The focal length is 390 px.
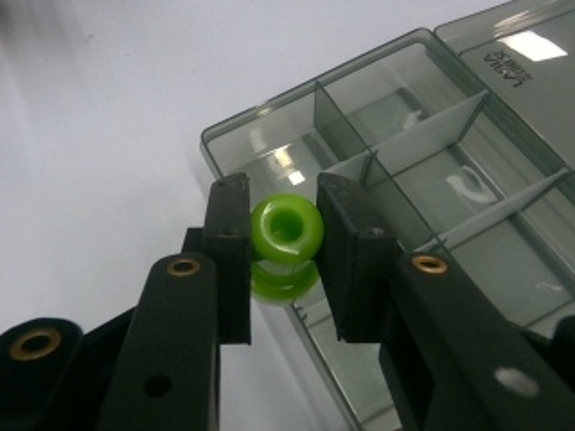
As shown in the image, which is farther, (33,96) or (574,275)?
(33,96)

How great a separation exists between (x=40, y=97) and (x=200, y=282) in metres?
0.259

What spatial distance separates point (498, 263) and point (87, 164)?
0.234m

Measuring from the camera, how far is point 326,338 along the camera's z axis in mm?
186

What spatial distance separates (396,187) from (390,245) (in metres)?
0.098

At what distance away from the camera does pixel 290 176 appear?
0.727 feet

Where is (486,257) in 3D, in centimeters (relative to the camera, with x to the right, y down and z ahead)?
(9.6, 2.1, 19.9)

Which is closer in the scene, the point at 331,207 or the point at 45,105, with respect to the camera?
the point at 331,207

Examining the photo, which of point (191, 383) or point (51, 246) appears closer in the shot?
point (191, 383)

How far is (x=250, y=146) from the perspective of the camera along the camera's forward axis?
21.2 centimetres

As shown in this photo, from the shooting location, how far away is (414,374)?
6.9 cm

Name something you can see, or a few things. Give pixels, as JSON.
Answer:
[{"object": "small bright green plastic ring", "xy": [286, 227]}]

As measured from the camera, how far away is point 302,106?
206 millimetres

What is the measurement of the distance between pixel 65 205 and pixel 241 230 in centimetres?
18.6

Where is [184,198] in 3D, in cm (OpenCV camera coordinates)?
(-5.9, -1.0, 21.8)

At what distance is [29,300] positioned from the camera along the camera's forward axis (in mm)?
198

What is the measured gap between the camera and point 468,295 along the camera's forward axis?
0.067 metres

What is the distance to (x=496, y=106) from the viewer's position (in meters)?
0.187
